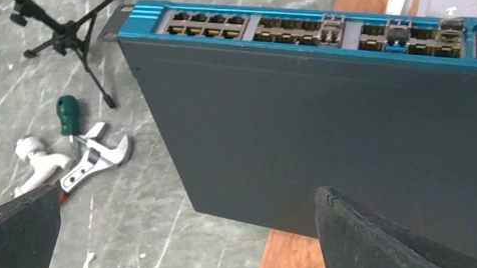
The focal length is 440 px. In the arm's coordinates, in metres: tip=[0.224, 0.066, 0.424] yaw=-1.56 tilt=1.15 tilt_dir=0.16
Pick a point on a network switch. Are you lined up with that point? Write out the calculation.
Network switch: pixel (390, 128)
Going straight down, the gripper lands at: (306, 232)
Error right in the picture ~ 0.085 m
Error up in the picture ~ 0.063 m
Picture right, in the arm's axes = (cos(yaw), sin(yaw)) = (cos(-1.56), sin(-1.56)) = (0.011, -1.000)
Picture up, in the arm's axes = (-sin(yaw), cos(yaw)) = (1.000, 0.011)
Move = error right * picture right + error up * picture up = 0.085 * (0.011, -1.000) + 0.063 * (1.000, 0.011) = (0.064, -0.084) m
Target = tip + move = (0.224, 0.066) + (0.064, -0.084) = (0.288, -0.018) m
Distance to move = sqrt(0.064**2 + (-0.084)**2) = 0.106 m
Lined up (within 0.02 m)? 0.106 >= 0.02, so no
